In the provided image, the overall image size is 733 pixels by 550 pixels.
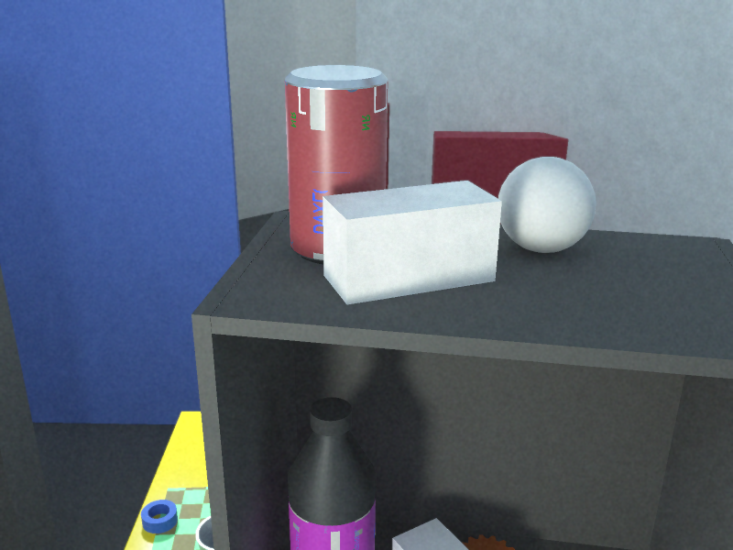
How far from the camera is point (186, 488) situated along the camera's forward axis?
1228 millimetres

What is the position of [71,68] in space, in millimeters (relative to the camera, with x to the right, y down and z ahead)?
(-883, -617, 2289)

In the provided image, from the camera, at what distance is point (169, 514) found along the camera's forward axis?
3.756ft

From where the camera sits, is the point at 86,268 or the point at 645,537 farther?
the point at 86,268

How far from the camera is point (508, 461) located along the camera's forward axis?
0.671 metres

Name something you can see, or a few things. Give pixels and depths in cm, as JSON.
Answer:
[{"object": "can", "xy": [332, 144], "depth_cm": 47.6}]

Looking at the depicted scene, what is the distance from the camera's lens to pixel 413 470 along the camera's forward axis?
0.691 metres

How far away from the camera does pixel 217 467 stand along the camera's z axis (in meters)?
0.489

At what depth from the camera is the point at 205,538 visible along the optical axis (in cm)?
105.4

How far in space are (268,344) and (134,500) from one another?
6.839 ft

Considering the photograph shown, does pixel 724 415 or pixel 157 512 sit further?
pixel 157 512

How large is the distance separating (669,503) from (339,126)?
41.6 cm

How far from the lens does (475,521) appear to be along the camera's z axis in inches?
27.68

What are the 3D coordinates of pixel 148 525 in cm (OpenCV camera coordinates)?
(-32.1, 37.0, 113.1)

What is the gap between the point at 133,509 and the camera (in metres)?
2.402

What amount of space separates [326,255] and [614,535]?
1.316ft

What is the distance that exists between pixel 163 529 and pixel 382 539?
0.557 m

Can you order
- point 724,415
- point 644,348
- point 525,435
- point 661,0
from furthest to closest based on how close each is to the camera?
point 661,0 > point 525,435 > point 724,415 > point 644,348
